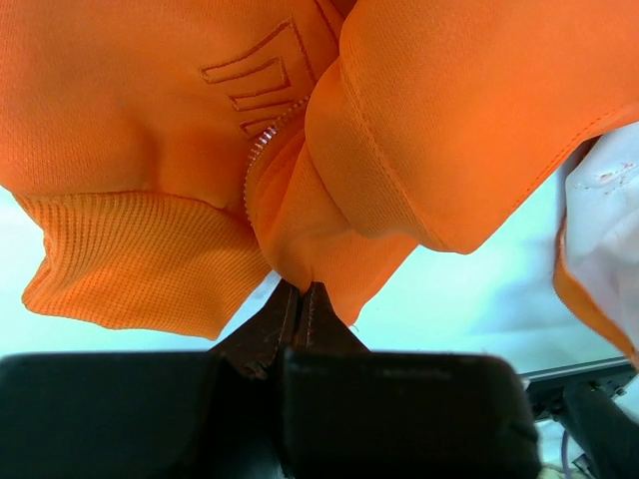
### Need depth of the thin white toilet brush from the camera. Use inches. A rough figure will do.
can't see any thin white toilet brush

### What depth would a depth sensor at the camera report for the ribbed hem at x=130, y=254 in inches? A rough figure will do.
5 in

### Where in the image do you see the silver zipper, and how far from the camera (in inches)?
x=262, y=149, 5 in

